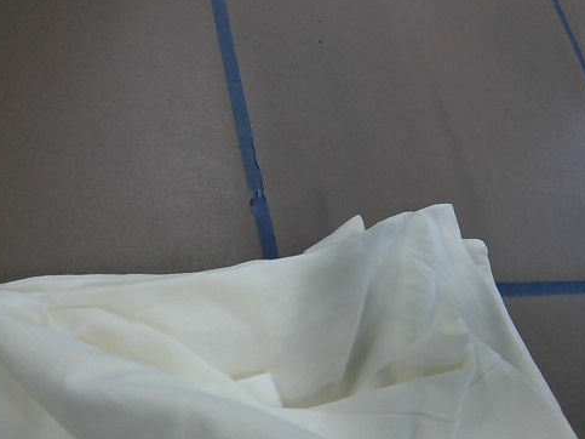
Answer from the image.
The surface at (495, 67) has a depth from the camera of 50.0 cm.
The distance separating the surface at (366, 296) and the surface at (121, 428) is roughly 16.1 cm.
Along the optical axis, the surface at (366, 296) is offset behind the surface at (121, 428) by 12.4 cm.
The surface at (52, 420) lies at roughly 21.2 cm from the camera.
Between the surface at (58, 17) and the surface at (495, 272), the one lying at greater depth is the surface at (495, 272).
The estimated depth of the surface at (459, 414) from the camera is 30.6 cm.
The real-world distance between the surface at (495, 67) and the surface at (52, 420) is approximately 44.6 cm.
